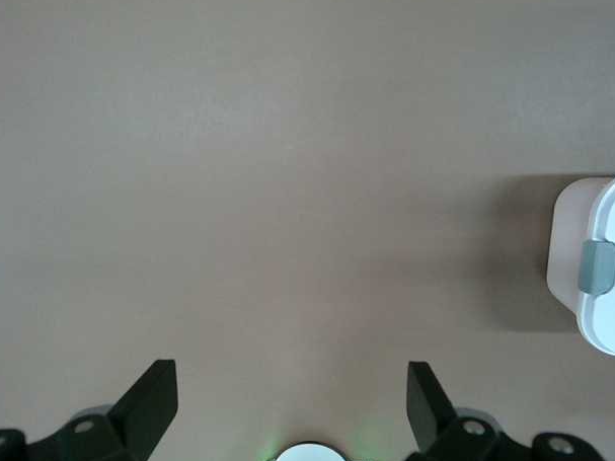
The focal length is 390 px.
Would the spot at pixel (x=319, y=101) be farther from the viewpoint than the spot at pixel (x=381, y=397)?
no
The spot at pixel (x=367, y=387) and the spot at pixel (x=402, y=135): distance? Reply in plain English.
Looks like 431 mm.
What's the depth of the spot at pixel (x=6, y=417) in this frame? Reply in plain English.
Depth: 748 mm.
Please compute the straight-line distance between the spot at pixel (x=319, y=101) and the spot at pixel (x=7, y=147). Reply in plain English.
approx 509 mm
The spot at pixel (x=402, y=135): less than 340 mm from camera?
no
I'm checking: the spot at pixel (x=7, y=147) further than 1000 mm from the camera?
no
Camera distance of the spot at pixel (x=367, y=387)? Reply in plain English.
The depth is 681 mm.
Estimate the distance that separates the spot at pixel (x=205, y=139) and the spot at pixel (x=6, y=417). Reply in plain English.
That's roughly 657 mm.
